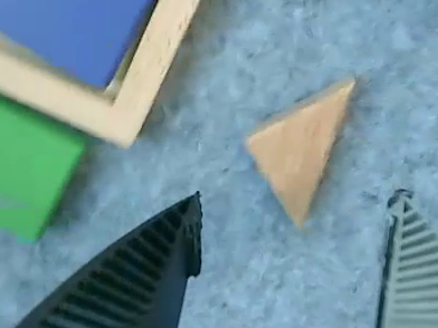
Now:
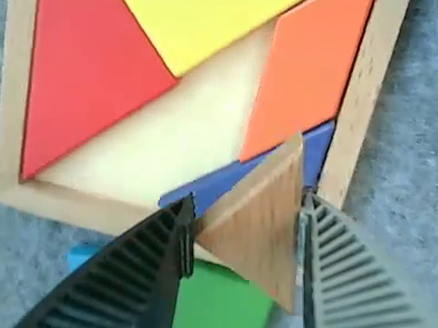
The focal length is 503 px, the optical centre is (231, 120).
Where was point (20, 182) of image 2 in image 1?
out of view
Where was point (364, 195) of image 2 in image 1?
[213, 43]
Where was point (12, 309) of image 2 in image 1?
out of view
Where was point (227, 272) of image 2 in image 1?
[23, 112]
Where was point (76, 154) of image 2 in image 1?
out of view
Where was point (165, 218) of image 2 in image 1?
on the gripper
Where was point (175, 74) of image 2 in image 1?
out of view
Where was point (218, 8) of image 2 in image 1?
out of view
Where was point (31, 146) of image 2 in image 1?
out of view
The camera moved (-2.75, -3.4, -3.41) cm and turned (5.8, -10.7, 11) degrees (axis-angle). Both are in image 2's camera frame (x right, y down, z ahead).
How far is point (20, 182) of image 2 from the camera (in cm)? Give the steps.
Same point in image 1: out of view, so can't triangulate
Estimated depth ≈ 18.2 cm
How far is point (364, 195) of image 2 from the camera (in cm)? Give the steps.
Same point in image 1: (213, 43)
Lens distortion: small
Corrected for the turn = (213, 43) rotated by (-5.8, 10.7, -11) degrees = (297, 90)
Parallax in y = 90 − 195 = -105 px
Pixels from centre = 90 − 120 = -30 px
Depth = (focal length × move down − pixels from centre × move ahead) / parallax = (503 × (-3.4) − (-30) × (-3.41)) / (-105) = (-1710.2 − 102.3) / (-105) = -1812.5 / (-105) = 17.3 cm
